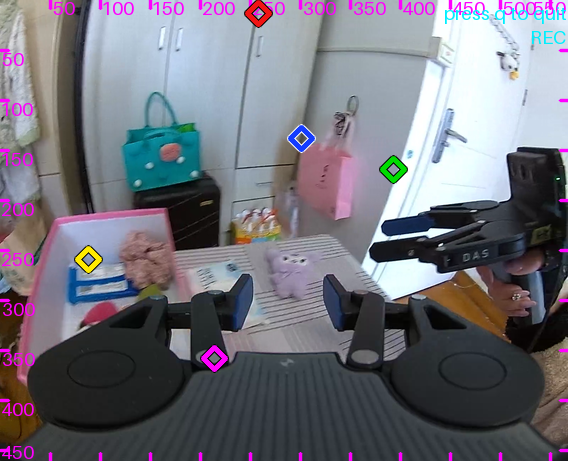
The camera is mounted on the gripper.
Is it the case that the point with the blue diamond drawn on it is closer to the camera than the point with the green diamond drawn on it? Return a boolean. false
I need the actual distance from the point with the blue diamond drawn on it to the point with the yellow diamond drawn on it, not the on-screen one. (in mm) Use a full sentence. The straight-line distance between the point with the blue diamond drawn on it and the point with the yellow diamond drawn on it is 1200 mm.
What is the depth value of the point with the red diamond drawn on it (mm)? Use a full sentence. The camera is separated from the point with the red diamond drawn on it by 887 mm.
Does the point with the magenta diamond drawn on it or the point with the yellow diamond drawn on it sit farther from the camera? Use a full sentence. Of the point with the magenta diamond drawn on it and the point with the yellow diamond drawn on it, the one farther from the camera is the point with the yellow diamond drawn on it.
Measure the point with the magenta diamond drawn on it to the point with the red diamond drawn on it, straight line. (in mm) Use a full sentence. The 3D distance between the point with the magenta diamond drawn on it and the point with the red diamond drawn on it comes to 1241 mm.
